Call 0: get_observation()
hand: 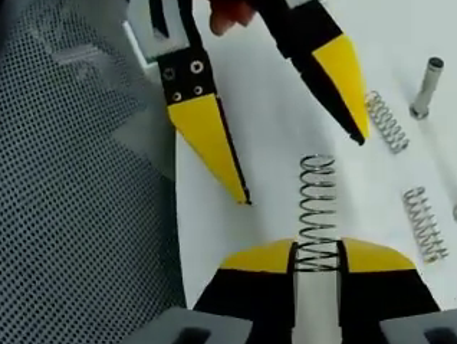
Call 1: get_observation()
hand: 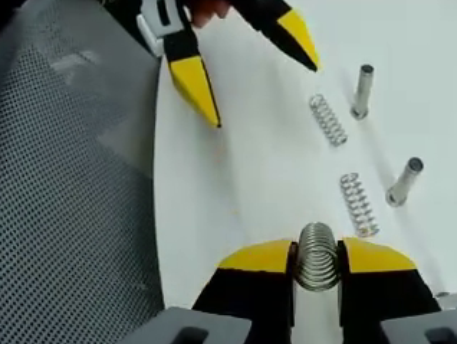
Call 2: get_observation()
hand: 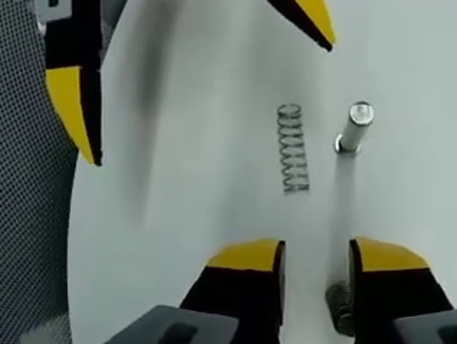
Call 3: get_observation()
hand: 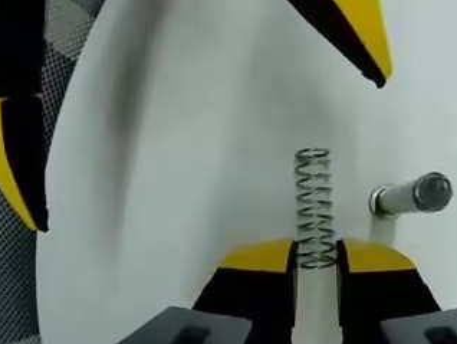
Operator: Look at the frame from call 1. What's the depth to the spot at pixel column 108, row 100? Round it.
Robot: approximately 29 cm
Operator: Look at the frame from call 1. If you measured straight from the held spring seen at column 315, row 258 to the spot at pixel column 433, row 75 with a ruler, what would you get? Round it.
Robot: approximately 27 cm
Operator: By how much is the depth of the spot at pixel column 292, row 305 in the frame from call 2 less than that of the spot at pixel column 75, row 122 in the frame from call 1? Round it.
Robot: 8 cm
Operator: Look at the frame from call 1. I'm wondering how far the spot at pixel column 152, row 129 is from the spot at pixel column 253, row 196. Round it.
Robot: approximately 15 cm
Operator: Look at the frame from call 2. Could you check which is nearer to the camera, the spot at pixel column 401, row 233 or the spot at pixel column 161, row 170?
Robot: the spot at pixel column 401, row 233
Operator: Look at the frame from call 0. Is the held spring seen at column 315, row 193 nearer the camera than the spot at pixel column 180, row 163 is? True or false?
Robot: true
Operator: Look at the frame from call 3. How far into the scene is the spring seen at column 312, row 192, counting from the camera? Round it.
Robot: approximately 13 cm
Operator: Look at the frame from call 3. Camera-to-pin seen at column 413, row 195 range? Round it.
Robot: approximately 7 cm
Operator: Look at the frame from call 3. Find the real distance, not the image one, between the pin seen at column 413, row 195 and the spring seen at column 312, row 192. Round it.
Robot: approximately 6 cm
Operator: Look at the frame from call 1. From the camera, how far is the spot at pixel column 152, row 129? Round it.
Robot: approximately 34 cm
